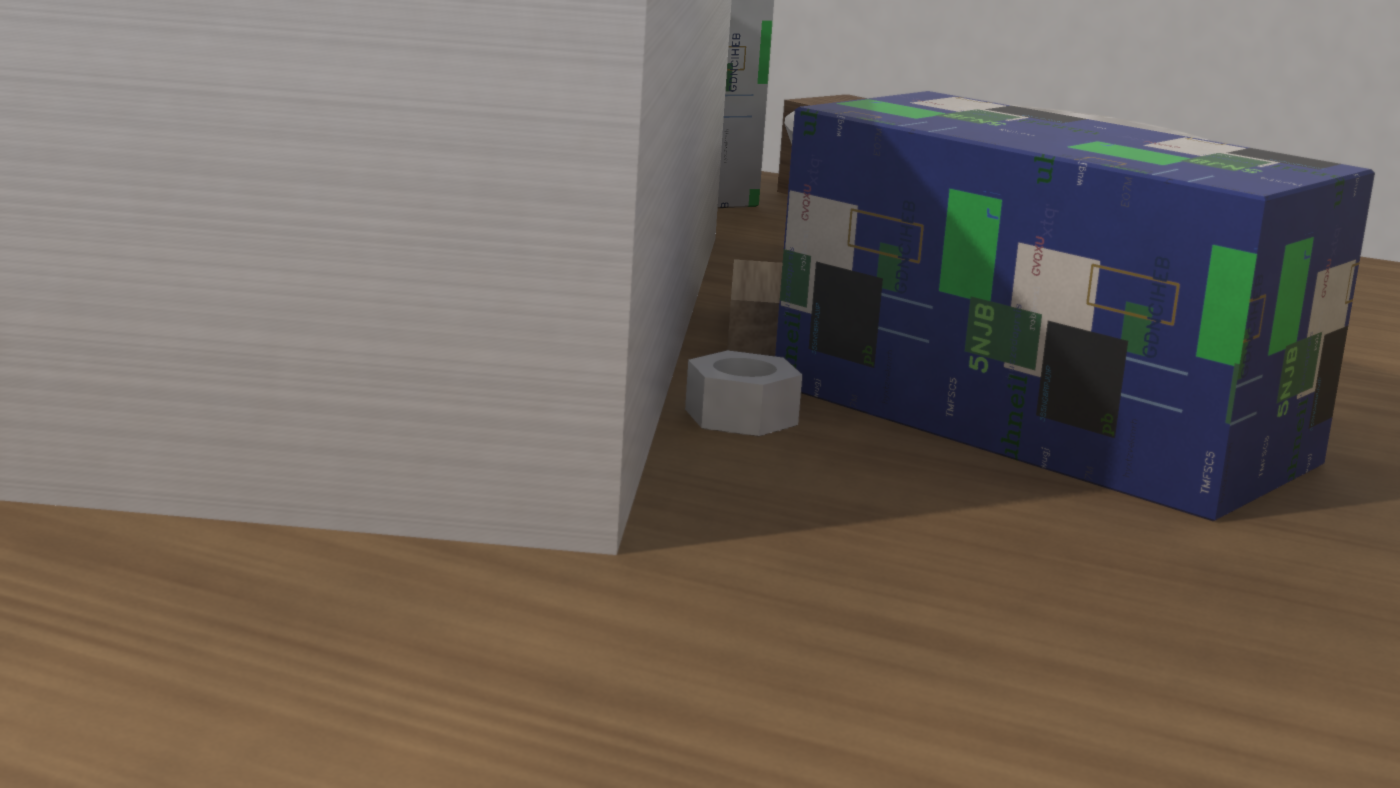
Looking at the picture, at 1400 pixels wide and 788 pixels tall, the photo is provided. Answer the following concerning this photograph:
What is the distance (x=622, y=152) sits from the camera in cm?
36.5

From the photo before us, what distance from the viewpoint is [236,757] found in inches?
11.81

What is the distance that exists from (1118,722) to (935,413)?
0.506 feet

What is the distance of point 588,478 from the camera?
1.263ft

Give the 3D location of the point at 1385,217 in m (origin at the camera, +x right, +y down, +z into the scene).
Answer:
(1.021, -0.263, 2.804)

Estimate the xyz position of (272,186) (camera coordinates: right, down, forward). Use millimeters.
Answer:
(-84, -41, 372)

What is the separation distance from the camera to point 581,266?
0.372 meters

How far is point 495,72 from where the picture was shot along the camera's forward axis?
362mm

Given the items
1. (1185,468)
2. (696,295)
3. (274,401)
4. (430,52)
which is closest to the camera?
(430,52)

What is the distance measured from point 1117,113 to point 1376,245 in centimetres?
50.2

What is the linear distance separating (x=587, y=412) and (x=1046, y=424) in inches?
5.10

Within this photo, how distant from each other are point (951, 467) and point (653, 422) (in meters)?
0.073

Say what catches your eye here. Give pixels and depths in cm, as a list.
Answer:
- box [1073,291]: 44.3 cm
- nut [743,393]: 46.5 cm

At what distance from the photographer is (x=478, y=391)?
1.251ft

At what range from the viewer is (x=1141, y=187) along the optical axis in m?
0.426

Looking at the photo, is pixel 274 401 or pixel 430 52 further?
pixel 274 401

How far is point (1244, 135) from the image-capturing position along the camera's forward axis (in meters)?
2.955

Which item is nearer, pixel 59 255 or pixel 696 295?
pixel 59 255
